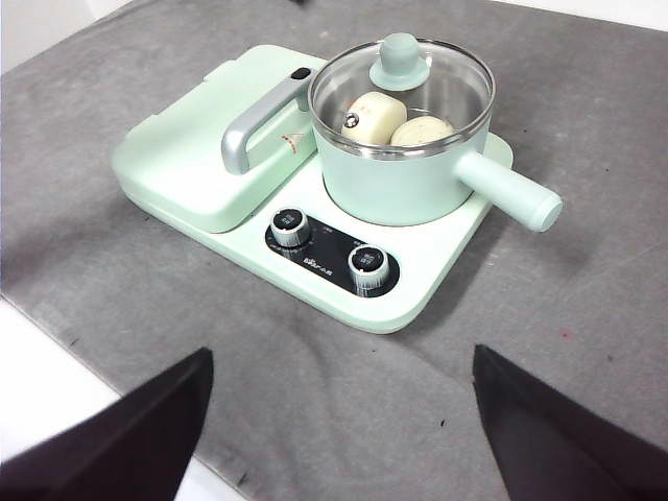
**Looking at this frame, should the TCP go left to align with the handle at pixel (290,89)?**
Yes

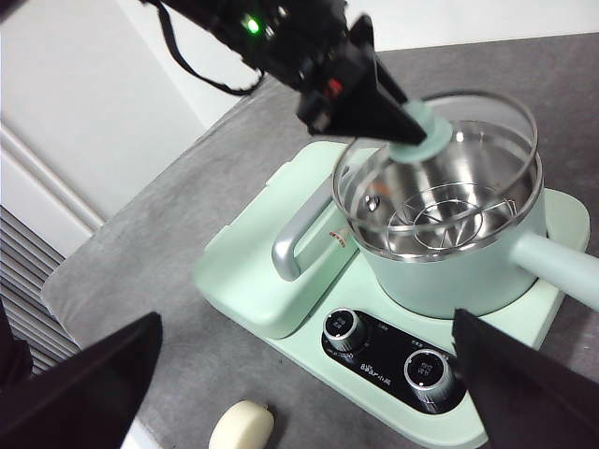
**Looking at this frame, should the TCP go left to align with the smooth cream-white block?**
Yes

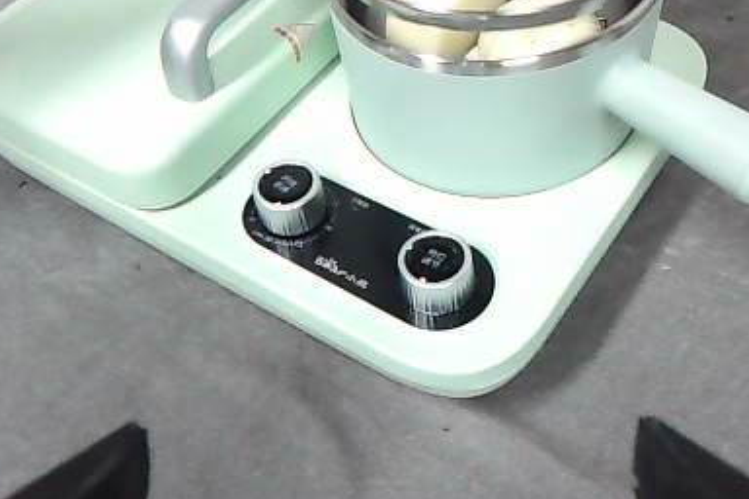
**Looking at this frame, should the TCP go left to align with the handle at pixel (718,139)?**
No

